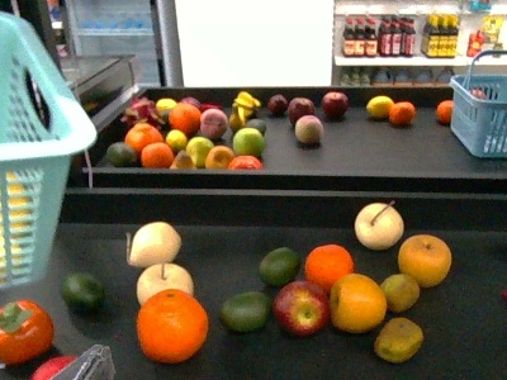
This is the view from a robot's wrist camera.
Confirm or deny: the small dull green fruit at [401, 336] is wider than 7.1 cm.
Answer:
no
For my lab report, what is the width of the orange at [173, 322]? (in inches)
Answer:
3.7 in
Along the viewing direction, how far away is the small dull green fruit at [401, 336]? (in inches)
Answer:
Roughly 27.3 in.
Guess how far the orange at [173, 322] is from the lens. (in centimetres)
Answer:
About 66.6 cm.
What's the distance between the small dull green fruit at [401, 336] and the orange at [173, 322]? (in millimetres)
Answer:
roughly 309 mm
